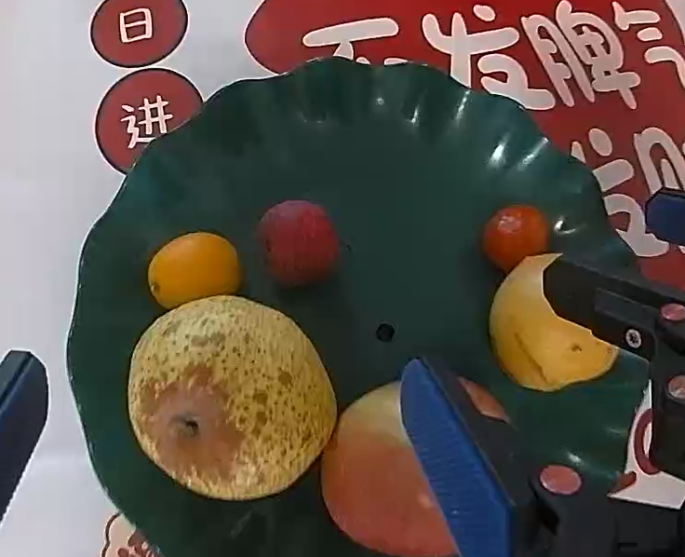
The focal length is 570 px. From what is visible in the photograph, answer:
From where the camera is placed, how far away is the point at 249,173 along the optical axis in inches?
9.57

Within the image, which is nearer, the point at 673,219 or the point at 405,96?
the point at 673,219

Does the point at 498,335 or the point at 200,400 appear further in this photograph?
the point at 498,335

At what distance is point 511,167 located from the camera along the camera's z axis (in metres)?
0.26

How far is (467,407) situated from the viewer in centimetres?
10.4

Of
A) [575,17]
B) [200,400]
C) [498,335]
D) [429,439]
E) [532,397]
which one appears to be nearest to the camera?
[429,439]

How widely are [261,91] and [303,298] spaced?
93 mm

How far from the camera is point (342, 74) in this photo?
250 millimetres

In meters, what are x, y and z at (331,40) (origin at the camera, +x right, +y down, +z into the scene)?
(-0.002, -0.127, 0.290)

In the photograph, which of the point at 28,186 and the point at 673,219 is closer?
the point at 673,219

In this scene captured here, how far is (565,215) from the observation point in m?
0.25

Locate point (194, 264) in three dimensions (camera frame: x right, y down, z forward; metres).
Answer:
(-0.054, -0.005, 0.207)

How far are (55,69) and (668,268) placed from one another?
349mm

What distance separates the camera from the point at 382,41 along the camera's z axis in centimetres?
29.3

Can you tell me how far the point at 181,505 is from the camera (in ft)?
0.64

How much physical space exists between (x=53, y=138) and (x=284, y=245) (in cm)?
13.9

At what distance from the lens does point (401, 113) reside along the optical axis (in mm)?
255

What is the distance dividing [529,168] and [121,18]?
0.23 m

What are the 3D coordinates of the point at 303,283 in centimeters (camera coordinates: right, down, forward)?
(-1.5, 0.2, 22.6)

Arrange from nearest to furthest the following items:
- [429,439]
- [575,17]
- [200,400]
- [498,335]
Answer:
[429,439] < [200,400] < [498,335] < [575,17]

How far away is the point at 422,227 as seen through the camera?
0.827 feet

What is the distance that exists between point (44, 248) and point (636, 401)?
0.27 metres

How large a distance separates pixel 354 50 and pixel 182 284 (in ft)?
0.53
